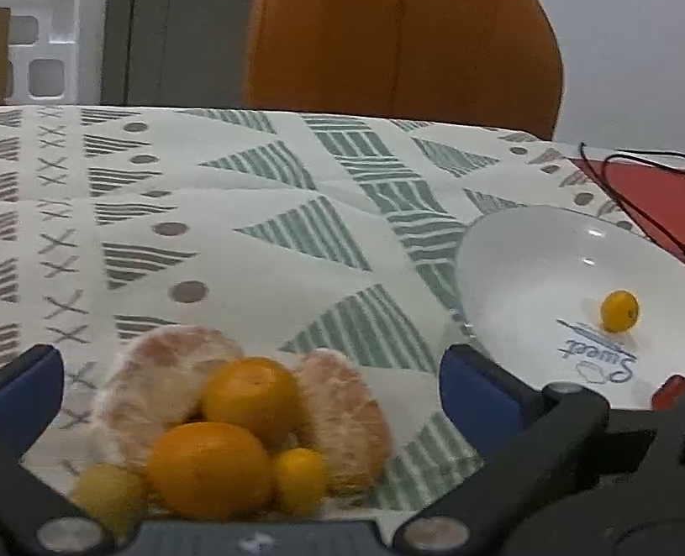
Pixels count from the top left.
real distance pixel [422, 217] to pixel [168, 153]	0.178 meters.
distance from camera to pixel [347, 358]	0.278 meters.
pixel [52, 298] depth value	0.278 meters.
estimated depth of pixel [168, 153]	0.412 meters.
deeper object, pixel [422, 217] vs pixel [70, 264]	Pixel [422, 217].
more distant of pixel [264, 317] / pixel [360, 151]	Pixel [360, 151].
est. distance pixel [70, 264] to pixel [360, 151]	0.253 meters.
